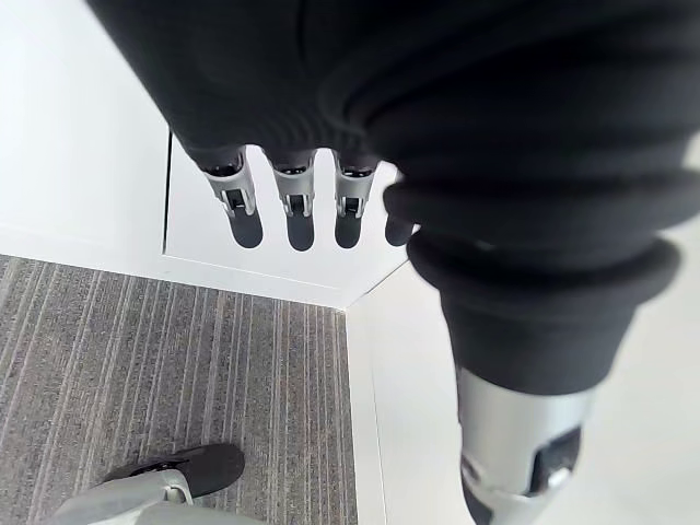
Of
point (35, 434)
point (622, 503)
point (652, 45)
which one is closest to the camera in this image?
point (652, 45)

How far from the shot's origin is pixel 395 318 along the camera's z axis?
0.621m

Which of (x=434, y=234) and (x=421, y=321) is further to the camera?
(x=421, y=321)

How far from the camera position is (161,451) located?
503 mm

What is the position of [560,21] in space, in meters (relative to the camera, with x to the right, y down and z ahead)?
(0.026, -0.032, 0.043)

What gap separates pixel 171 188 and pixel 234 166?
0.322 m

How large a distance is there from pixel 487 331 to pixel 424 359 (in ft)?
1.593

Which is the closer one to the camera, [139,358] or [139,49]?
[139,49]

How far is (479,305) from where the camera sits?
0.064 metres

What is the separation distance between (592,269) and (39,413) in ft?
2.144

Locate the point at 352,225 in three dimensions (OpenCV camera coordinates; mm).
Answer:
(-3, -25, 182)

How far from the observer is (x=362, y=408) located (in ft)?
2.106

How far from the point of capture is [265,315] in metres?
0.673

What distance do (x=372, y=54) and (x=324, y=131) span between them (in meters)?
0.026

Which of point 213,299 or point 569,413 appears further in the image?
point 213,299

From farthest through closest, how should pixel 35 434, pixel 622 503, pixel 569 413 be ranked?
pixel 35 434 → pixel 622 503 → pixel 569 413

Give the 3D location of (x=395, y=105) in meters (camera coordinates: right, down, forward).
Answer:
(0.007, -0.030, 0.061)

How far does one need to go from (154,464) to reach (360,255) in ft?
1.443

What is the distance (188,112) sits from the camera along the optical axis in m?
0.076

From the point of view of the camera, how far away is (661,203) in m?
0.052

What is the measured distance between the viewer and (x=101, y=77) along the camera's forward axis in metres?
0.255

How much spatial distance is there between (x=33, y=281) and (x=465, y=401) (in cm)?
70.2

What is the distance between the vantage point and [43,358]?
19.16 inches
